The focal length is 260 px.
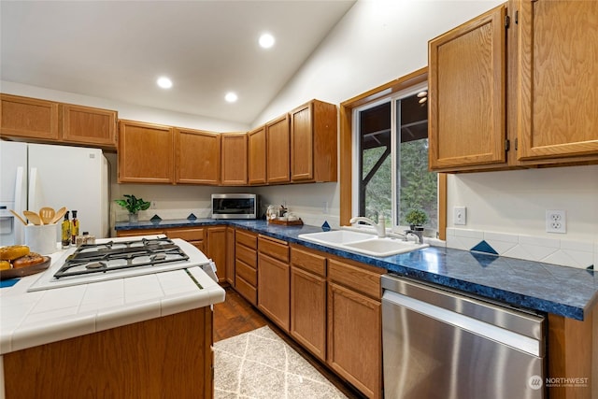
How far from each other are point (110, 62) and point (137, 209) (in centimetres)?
169

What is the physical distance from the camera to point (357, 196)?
263 cm

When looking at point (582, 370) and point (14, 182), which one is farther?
point (14, 182)

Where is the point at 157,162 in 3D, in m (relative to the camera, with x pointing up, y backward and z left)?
(0.48, -3.40, 1.82)

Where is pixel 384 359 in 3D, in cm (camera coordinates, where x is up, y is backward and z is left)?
(-85, -141, -46)

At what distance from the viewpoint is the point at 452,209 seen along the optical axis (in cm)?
178

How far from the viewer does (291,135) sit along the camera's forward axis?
2.84m

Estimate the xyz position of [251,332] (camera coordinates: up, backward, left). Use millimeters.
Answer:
(-1217, -2426, 433)

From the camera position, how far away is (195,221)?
343 cm

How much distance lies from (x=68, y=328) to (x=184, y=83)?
3204mm

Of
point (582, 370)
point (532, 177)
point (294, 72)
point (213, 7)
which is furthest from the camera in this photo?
point (294, 72)

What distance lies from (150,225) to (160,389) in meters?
2.62

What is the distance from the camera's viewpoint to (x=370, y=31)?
2.36 m

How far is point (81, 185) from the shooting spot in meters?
2.61

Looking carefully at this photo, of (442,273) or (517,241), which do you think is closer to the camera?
(442,273)

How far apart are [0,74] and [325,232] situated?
3608 millimetres

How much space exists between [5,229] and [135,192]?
4.69 feet

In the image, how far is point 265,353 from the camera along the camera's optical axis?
82.5 inches

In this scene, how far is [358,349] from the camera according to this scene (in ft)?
5.26

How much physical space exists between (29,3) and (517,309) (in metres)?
3.64

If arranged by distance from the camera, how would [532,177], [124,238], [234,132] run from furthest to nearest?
[234,132] > [124,238] > [532,177]

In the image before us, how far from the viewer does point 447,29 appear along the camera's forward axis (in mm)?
1779

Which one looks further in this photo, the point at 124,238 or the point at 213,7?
the point at 213,7
